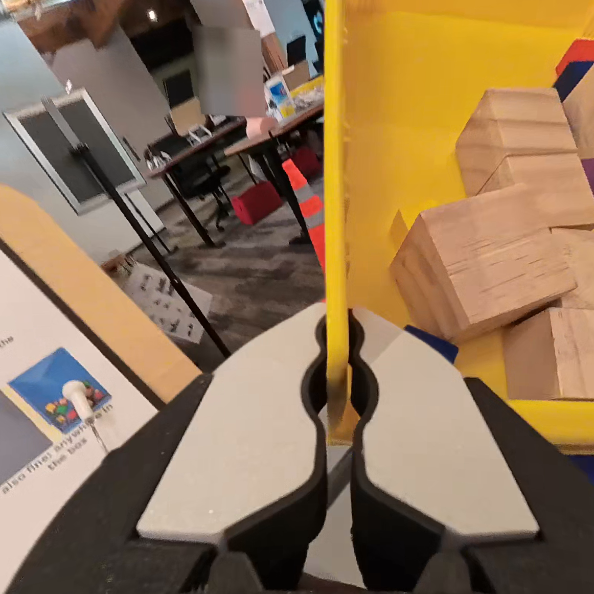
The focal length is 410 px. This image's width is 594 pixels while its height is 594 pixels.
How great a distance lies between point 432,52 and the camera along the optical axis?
259 millimetres

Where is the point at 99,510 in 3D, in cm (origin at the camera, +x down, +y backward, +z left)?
(3.5, -6.7, 3.1)

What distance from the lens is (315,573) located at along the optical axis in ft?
0.895

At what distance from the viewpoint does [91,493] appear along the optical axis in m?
0.070

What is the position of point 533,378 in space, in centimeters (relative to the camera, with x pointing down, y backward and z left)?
(3.5, -16.1, -10.1)

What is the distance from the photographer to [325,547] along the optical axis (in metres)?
0.285

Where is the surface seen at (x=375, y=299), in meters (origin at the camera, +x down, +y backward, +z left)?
(0.002, -0.191, -0.039)

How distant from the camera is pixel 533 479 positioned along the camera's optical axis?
6.3 cm

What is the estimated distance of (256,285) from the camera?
290.4 centimetres

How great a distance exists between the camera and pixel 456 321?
0.517ft

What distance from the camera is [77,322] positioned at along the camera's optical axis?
0.236m

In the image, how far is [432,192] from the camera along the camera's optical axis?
216mm

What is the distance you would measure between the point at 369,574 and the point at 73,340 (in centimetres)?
22.1
